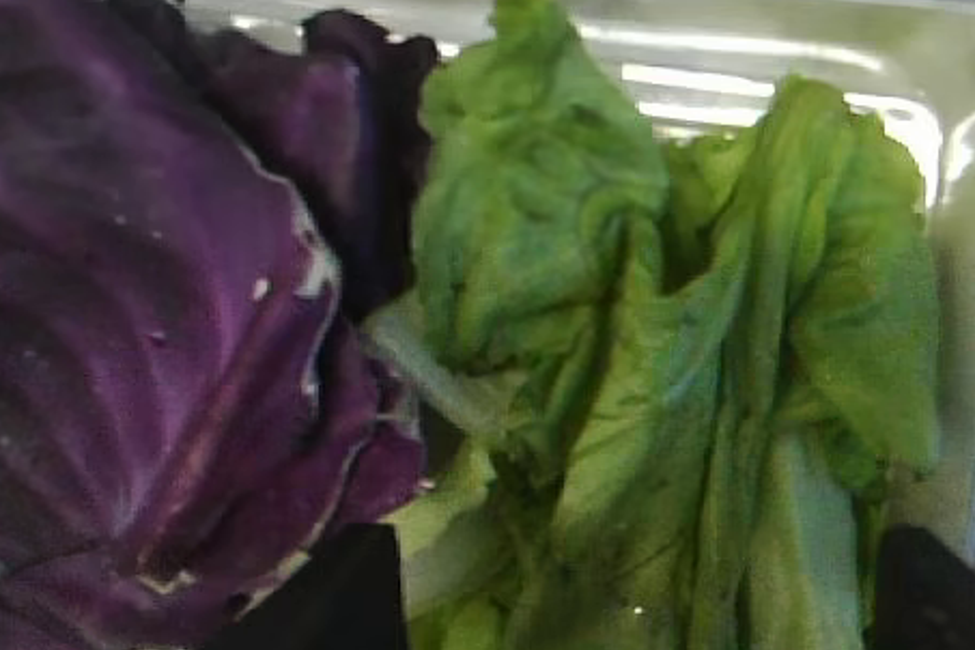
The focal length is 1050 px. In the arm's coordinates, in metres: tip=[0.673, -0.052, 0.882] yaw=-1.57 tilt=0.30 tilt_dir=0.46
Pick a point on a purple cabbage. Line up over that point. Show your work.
Purple cabbage: pixel (173, 414)
Spot straight below the gripper: (664, 533)
Error right in the image ≈ -0.068 m
Error up in the image ≈ 0.016 m
Image right, in the arm's axes = (cos(yaw), sin(yaw)) = (cos(-1.57), sin(-1.57)) = (0.001, -1.000)
Image up, in the arm's axes = (-sin(yaw), cos(yaw)) = (1.000, 0.001)
Move = error right * image right + error up * image up = -0.068 * (0.001, -1.000) + 0.016 * (1.000, 0.001) = (0.016, 0.068) m
Goal = tip + move = (0.673, -0.052) + (0.016, 0.068) = (0.689, 0.016) m
Length of the move = sqrt(0.016^2 + 0.068^2) = 0.070 m
Already lined up (within 0.02 m)? 0.070 >= 0.02, so no
